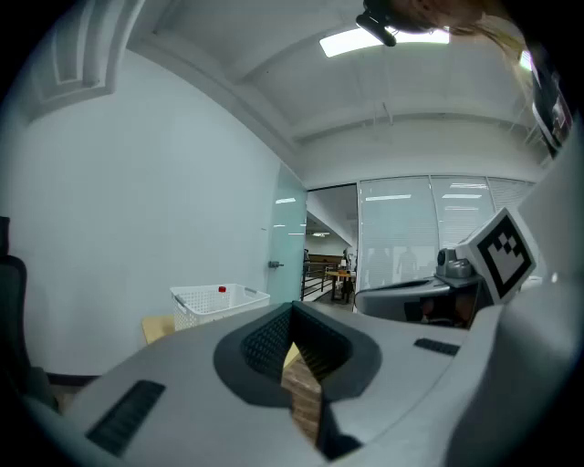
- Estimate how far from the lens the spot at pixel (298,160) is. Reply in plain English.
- About 8.4 ft.
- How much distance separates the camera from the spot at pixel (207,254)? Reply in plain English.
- Close to 3.4 ft.
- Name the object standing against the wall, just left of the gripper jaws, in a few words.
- A white plastic basket
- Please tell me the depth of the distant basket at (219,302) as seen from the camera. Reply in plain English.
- Around 2.0 ft.
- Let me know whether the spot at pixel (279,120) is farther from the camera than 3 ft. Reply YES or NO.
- YES
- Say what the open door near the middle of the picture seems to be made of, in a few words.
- Frosted glass
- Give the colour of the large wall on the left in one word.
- White
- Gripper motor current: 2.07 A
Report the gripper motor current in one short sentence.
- The gripper motor current is 2.07 A.
